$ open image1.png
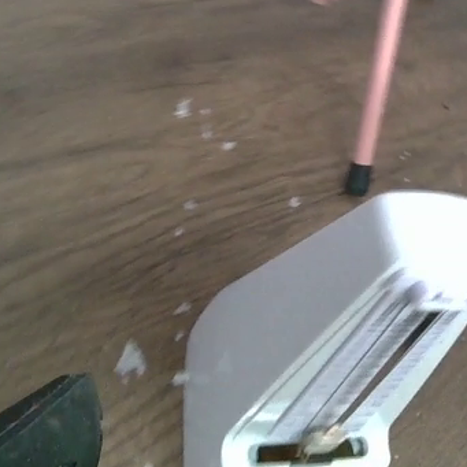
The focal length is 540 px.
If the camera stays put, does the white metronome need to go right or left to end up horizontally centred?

left

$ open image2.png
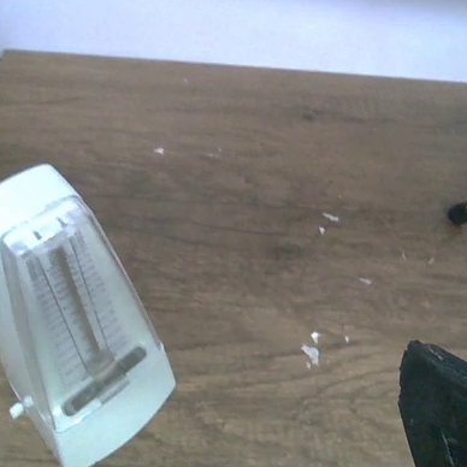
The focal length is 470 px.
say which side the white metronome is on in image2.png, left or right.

left

